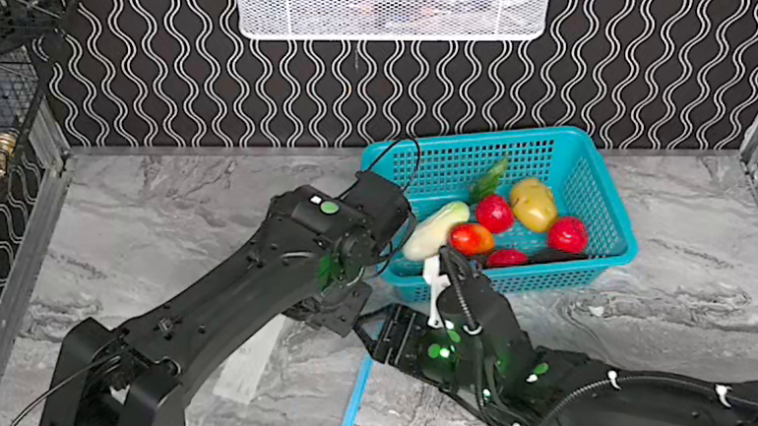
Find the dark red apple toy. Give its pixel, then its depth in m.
(495, 214), 1.079 m
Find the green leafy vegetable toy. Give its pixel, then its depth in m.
(486, 186), 1.116 m
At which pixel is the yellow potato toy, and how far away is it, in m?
(532, 204), 1.103 m
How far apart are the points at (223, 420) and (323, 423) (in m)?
0.127
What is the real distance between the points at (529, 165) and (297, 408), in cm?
51.6
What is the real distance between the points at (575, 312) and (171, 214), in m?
0.629
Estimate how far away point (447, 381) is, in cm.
75.5
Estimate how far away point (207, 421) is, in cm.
93.3
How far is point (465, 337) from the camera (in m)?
0.679
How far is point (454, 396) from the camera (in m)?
0.748
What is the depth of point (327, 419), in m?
0.936
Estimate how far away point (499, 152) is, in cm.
112.3
